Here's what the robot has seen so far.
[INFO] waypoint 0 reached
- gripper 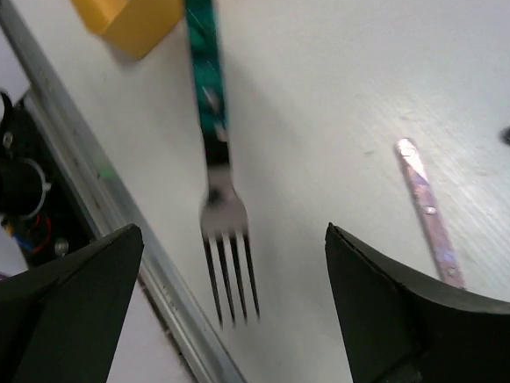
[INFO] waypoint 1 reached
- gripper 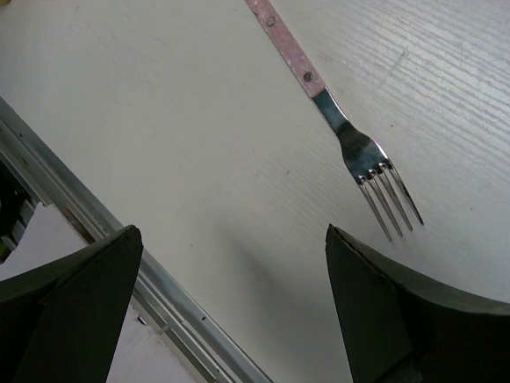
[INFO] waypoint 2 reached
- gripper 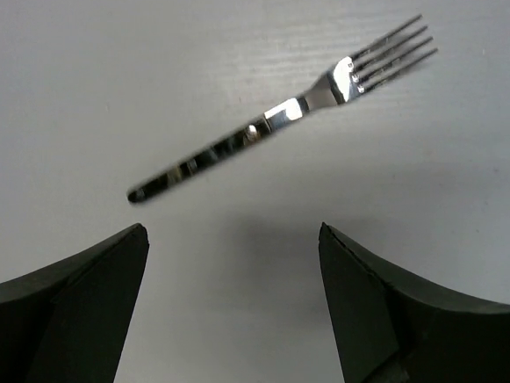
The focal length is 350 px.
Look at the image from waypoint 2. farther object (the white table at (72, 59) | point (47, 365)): The white table at (72, 59).
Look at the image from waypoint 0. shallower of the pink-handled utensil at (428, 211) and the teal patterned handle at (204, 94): The teal patterned handle.
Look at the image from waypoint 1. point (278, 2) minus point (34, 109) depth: -11.9 centimetres.
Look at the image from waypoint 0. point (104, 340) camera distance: 10.9 centimetres.
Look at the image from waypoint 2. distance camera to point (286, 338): 24.9 centimetres.
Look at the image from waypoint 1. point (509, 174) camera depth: 18.7 centimetres.
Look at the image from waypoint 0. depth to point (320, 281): 28.6 centimetres.
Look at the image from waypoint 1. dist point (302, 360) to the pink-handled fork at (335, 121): 17.0 centimetres.
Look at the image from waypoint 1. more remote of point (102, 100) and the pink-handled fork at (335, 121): Point (102, 100).
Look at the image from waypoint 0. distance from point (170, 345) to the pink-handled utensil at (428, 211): 25.9 centimetres.
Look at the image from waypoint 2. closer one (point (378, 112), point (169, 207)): Point (378, 112).
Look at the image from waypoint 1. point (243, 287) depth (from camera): 26.3 centimetres.
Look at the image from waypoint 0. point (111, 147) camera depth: 36.3 centimetres.
